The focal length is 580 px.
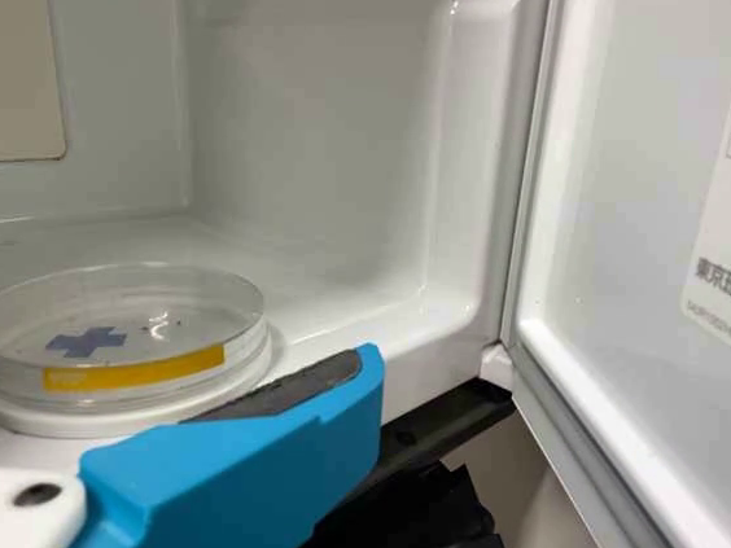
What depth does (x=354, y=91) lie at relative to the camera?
281 mm

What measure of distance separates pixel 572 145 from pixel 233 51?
0.217 m

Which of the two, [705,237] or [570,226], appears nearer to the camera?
[705,237]

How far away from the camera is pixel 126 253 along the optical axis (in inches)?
13.05

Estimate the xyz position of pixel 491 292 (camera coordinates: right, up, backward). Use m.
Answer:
(0.055, -0.008, -0.254)

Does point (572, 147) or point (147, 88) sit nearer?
point (572, 147)

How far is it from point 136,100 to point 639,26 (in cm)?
29.2

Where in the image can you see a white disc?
(75, 422)

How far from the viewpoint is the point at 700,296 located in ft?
0.432

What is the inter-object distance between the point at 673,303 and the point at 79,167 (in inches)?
13.27

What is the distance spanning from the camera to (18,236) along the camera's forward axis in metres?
0.339

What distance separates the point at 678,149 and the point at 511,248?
4.22 inches

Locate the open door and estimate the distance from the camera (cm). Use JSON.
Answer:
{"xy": [646, 272], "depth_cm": 15.5}

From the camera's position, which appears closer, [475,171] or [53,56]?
[475,171]

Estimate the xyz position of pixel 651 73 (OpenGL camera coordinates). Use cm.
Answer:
(7.6, 5.4, -15.8)

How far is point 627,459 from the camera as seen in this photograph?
5.75 inches

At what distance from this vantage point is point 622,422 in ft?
0.520

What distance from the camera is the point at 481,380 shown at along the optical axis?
278mm

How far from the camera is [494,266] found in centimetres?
24.8
